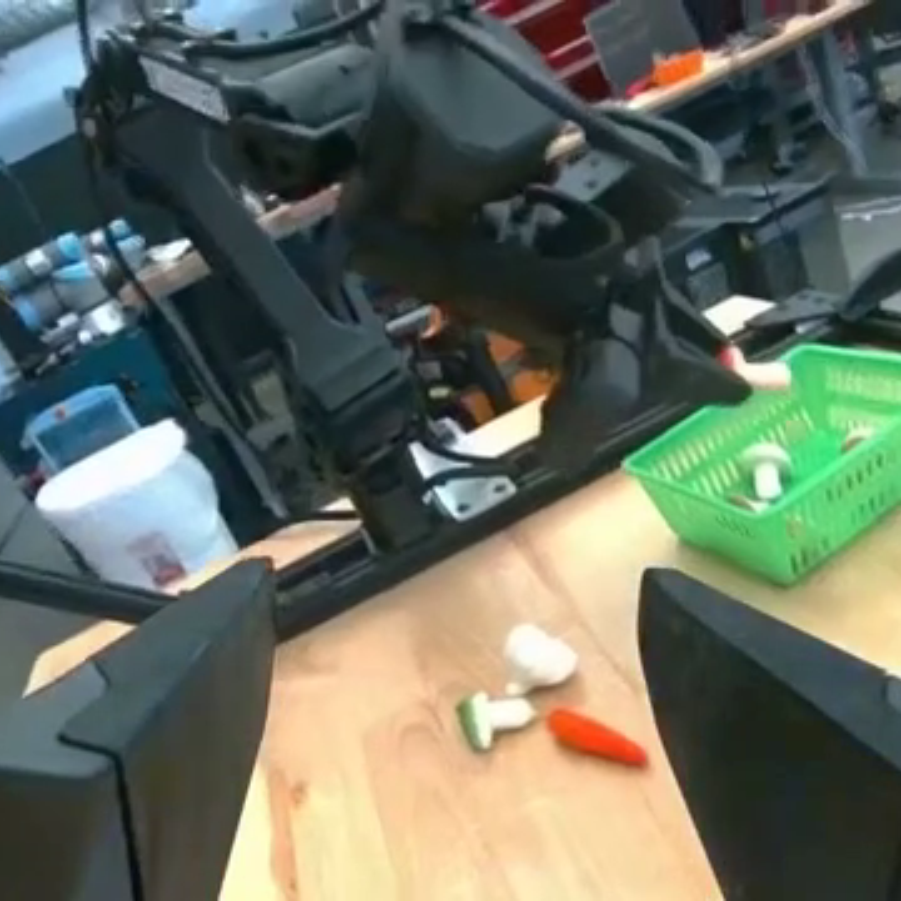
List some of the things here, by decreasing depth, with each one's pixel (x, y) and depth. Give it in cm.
- white plastic bucket: [138, 509], 224.8 cm
- white toy mushroom: [769, 464], 48.4 cm
- white toy mushroom: [534, 659], 42.0 cm
- white toy mushroom: [481, 717], 40.8 cm
- orange toy carrot: [576, 732], 38.1 cm

